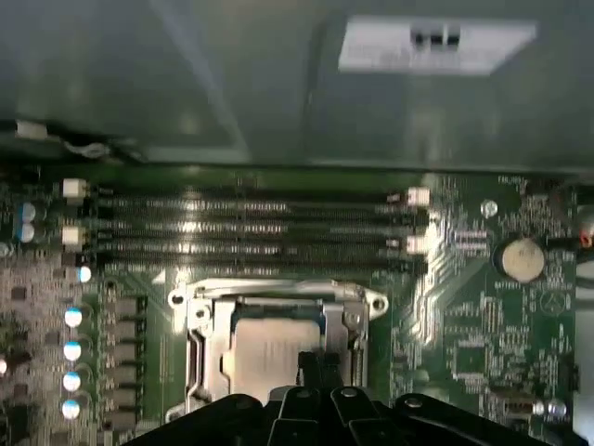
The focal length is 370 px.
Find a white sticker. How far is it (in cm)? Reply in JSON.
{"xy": [418, 45], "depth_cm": 6.3}
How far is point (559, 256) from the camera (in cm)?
17.6
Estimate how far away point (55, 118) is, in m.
0.122
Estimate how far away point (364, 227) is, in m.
0.171
